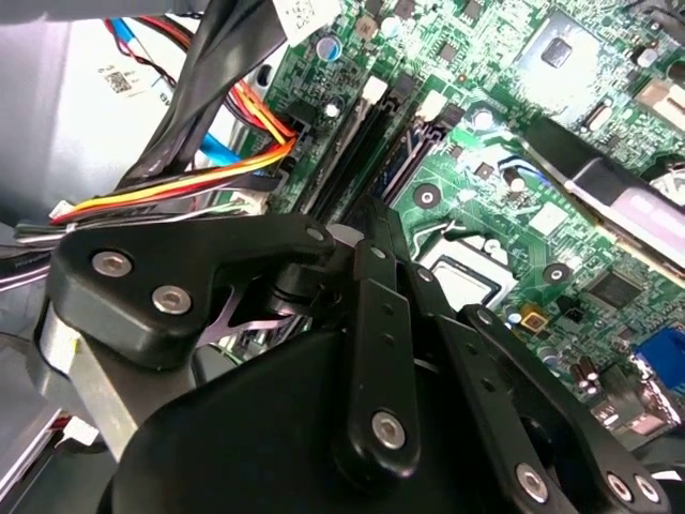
The real-world distance between point column 322, row 455 and point column 198, row 65 is approximately 3.7 in.
The camera's distance to point column 20, row 495 is greater than its distance to point column 198, row 65 by 4.0 in.
Point column 356, row 167 appears at a camera distance of 6.9 in.
In camera coordinates, point column 657, row 324 has a depth of 8.4 in.
Comparing how far point column 322, row 455 and point column 26, row 166 are from the camera, the nearer is point column 322, row 455.
Point column 476, row 417 appears at a camera distance of 3.0 in.
